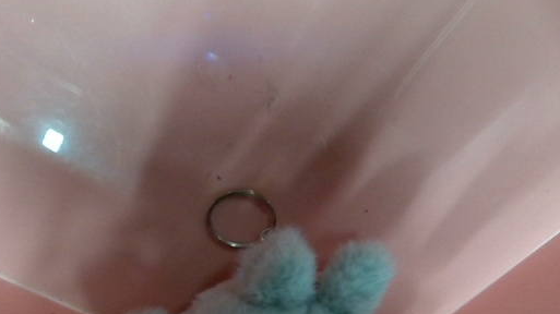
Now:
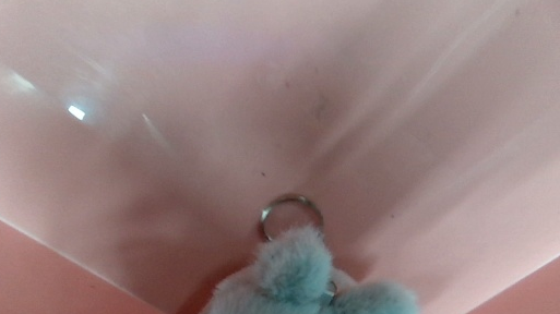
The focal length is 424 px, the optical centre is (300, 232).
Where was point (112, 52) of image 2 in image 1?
[33, 59]
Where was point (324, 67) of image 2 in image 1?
[267, 53]
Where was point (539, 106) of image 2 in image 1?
[511, 75]
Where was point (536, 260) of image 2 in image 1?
[529, 243]
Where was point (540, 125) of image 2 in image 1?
[515, 97]
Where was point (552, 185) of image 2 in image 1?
[537, 162]
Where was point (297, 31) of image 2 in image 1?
[231, 16]
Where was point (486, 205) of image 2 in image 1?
[466, 189]
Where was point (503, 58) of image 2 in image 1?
[464, 26]
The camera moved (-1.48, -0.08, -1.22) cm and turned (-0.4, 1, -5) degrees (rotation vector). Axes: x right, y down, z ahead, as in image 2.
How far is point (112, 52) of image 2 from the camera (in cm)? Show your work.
In image 1: (33, 59)
Lens distortion: small
Corrected for the turn = (33, 59) rotated by (0.4, -1, 5) degrees = (38, 30)
Parallax in x = 38 - 112 = -74 px
Pixels from centre = 38 - 300 = -262 px
Depth = (focal length * move right - pixels from centre * move ahead) / parallax = (424 * (-1.48) - (-262) * (-1.22)) / (-74) = (-627.52 - 319.64) / (-74) = -947.16 / (-74) = 12.8 cm
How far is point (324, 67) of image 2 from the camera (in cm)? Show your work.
In image 1: (267, 53)
Lens distortion: small
Corrected for the turn = (267, 53) rotated by (0.4, -1, 5) degrees = (275, 47)
Parallax in x = 275 - 324 = -49 px
Pixels from centre = 275 - 300 = -25 px
Depth = (focal length * move right - pixels from centre * move ahead) / parallax = (424 * (-1.48) - (-25) * (-1.22)) / (-49) = (-627.52 - 30.5) / (-49) = -658.02 / (-49) = 13.4 cm
